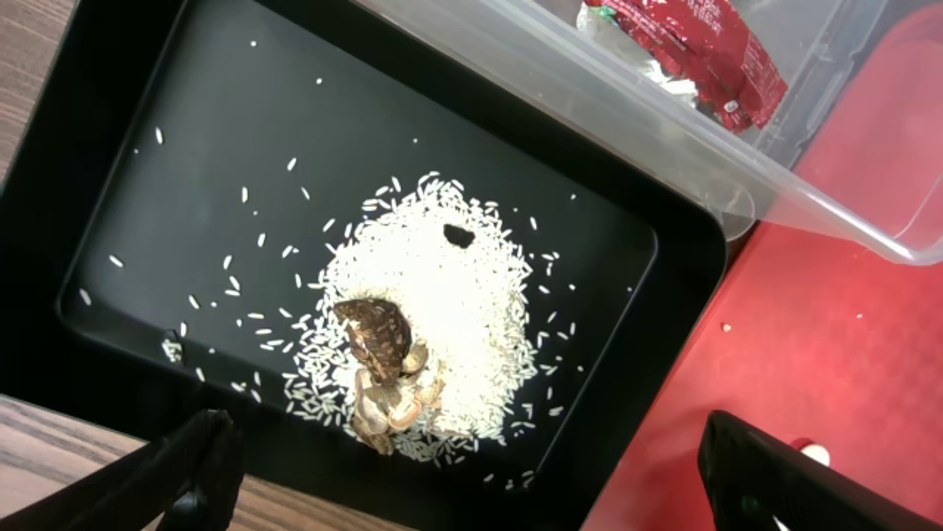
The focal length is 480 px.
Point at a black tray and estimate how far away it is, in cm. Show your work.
Location: (109, 193)
Endpoints: (280, 481), (423, 44)
Size in pixels = √((423 − 280)² + (481 − 44)²) = 460 px
Physical size ≈ 19.2 cm
Distance from the camera = focal length × physical size ÷ size in pixels = 480 × 19.2 ÷ 460 = 20.0 cm
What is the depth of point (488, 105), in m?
0.205
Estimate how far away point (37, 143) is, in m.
0.168
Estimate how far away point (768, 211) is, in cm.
19.2
